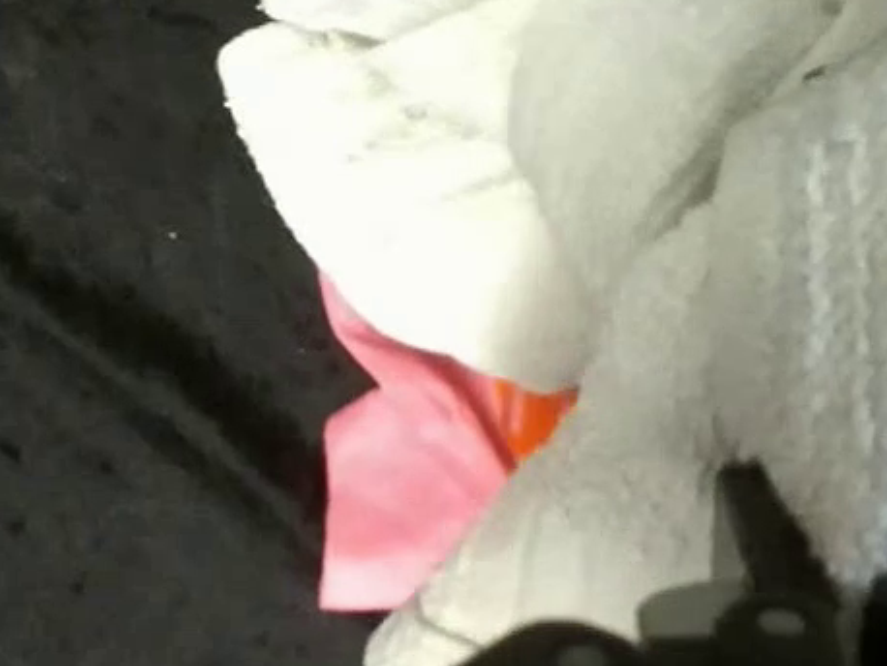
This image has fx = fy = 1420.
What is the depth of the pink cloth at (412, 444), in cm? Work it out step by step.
Actual size ≈ 4.6 cm
Edge pixels: (327, 444), (507, 445)
Apparent size = √((507 − 327)² + (445 − 444)²) = 180 px
Distance = focal length × actual size ÷ apparent size = 1420 × 4.6 ÷ 180 = 36.3 cm
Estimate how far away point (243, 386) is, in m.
0.360
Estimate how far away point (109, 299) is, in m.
0.354
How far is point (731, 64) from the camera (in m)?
0.204
